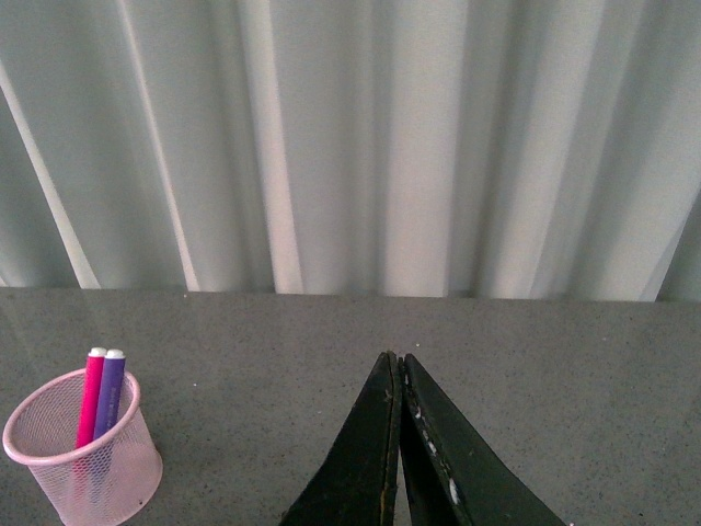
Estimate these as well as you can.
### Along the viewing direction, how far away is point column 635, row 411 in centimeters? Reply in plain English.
Around 43.9cm.

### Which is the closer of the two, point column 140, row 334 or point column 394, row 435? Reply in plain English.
It's point column 394, row 435.

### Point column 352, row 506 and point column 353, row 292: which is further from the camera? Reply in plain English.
Point column 353, row 292 is further.

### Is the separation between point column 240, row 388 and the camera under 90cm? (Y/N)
Y

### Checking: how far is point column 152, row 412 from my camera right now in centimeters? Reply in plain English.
Maybe 44.9cm.

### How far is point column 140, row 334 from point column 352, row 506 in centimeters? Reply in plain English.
57.3cm or so.

